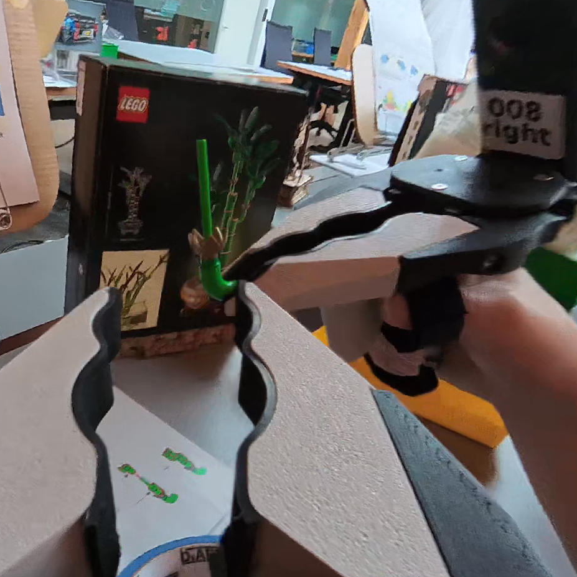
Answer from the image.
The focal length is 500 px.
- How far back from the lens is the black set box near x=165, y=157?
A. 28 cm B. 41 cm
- B
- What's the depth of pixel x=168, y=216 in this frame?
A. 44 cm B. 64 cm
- A
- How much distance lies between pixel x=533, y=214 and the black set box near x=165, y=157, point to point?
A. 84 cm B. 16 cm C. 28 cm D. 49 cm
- C
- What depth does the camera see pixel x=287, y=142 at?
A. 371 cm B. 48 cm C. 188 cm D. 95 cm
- B
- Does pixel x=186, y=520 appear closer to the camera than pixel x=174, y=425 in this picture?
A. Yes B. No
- A
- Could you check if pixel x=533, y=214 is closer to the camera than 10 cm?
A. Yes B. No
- B
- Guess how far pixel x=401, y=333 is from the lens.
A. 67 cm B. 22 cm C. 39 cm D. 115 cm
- B
